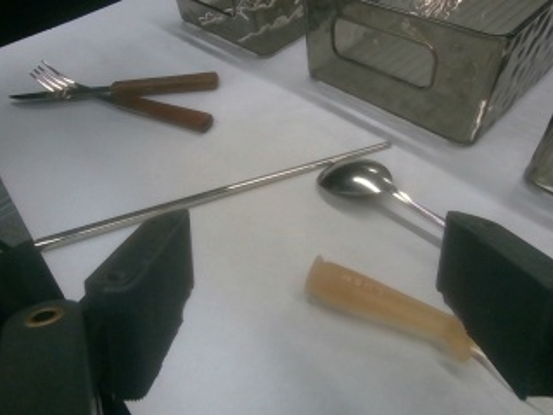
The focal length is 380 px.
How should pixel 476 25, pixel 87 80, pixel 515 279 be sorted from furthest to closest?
pixel 87 80 → pixel 476 25 → pixel 515 279

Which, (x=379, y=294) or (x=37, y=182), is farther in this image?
(x=37, y=182)

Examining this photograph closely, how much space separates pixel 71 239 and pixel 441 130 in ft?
0.831

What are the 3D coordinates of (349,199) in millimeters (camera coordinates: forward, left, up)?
(233, -46, 5)

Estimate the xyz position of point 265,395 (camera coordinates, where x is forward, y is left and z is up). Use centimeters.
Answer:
(16.8, 0.5, -8.4)

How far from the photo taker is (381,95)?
27.3 cm

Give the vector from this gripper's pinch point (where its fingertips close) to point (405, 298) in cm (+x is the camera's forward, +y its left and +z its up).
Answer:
(6.4, -5.0, -3.6)

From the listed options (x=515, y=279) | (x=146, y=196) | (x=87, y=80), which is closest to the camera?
(x=515, y=279)

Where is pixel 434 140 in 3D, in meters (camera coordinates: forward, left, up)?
(0.256, -0.109, 0.046)

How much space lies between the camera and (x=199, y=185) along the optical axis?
10.15 inches

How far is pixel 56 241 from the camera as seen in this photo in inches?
9.51

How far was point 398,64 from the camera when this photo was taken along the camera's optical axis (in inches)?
9.69

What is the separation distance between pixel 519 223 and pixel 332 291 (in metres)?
0.115

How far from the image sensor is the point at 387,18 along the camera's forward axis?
229 millimetres

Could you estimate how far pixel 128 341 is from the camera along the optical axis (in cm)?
6.9

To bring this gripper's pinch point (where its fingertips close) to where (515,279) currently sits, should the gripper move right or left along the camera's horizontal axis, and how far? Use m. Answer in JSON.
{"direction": "right", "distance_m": 0.036}

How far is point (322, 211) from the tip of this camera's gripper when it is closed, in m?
0.119

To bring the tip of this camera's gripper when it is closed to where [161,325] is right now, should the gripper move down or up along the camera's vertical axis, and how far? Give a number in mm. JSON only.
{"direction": "down", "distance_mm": 19}

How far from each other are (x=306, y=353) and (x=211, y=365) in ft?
0.150

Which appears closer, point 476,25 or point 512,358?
point 512,358

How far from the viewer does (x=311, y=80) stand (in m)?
0.322

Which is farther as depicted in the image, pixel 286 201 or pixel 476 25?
pixel 476 25

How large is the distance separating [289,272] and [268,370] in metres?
0.052

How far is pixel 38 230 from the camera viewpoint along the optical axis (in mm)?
250

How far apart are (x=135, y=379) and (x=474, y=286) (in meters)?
0.075

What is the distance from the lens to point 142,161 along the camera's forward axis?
281 mm

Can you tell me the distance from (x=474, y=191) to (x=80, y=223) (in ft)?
0.825
